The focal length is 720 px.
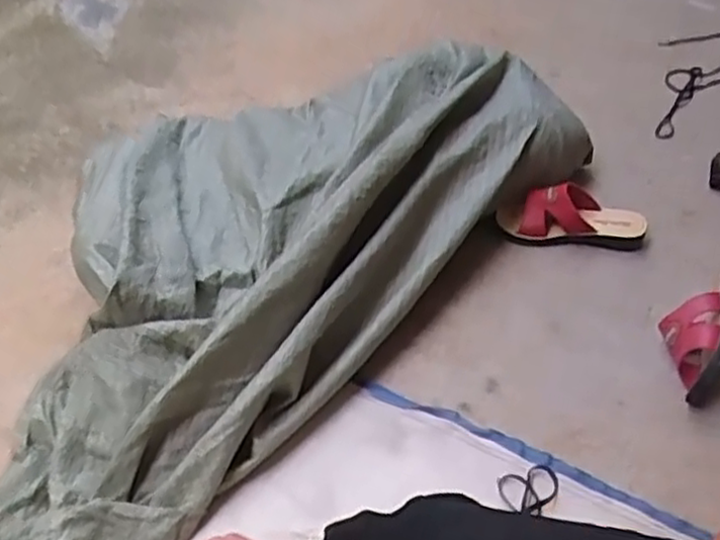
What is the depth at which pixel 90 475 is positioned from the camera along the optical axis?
0.894 meters

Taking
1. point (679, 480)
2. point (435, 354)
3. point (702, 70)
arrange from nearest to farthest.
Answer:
point (679, 480), point (435, 354), point (702, 70)

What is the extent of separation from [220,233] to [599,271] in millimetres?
582

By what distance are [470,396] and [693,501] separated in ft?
0.974

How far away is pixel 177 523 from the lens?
85.8 centimetres

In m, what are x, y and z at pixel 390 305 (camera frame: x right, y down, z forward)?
(0.045, 0.052, 1.044)

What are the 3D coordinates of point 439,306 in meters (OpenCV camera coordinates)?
(0.119, 0.055, 1.082)

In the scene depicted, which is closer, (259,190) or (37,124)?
(259,190)

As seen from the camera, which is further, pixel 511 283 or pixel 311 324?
pixel 511 283

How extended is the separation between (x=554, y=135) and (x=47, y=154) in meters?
1.062

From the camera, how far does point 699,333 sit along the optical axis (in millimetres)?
916

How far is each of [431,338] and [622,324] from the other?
0.933 ft

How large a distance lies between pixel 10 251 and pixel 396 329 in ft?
2.519

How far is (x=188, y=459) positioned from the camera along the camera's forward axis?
87.8 cm

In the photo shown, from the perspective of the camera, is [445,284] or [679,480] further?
[445,284]

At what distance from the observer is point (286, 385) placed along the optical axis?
92.3 centimetres

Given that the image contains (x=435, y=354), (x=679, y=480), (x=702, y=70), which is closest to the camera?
(x=679, y=480)

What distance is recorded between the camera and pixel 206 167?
1.136 meters

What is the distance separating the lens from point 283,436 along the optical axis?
93.0 cm

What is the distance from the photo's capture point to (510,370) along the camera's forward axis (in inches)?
39.02

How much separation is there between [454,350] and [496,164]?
32.4 cm

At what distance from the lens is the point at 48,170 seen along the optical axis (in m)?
1.560

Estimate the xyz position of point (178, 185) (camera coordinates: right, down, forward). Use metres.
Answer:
(-0.271, -0.127, 1.104)
